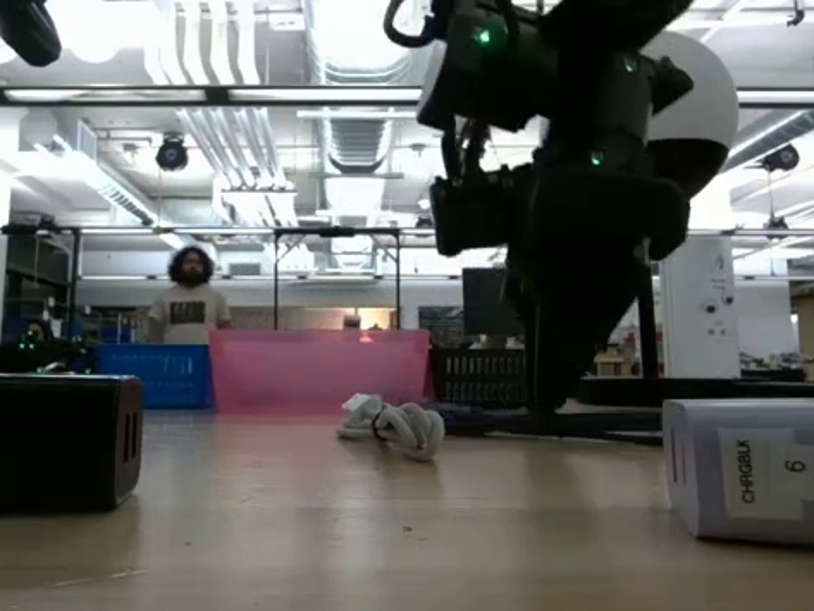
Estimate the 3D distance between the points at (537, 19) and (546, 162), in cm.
8.8
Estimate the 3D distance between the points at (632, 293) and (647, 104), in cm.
11.8
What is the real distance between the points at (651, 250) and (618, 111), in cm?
9.7
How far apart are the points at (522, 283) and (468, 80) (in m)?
0.113
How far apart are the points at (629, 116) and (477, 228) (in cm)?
9.7
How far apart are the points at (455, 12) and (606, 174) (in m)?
0.140
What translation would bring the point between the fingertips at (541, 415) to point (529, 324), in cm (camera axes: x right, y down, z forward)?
0.4, -4.7, 3.3
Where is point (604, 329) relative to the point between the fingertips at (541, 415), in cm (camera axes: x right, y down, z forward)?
2.1, -4.7, -2.9
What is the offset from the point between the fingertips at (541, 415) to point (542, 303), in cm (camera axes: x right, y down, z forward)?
-0.7, -5.9, -2.3
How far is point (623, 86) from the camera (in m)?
0.302
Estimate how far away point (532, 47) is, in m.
0.298
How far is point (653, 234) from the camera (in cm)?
22.1
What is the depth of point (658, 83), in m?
0.323
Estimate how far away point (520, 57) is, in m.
0.297
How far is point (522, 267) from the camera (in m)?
0.270
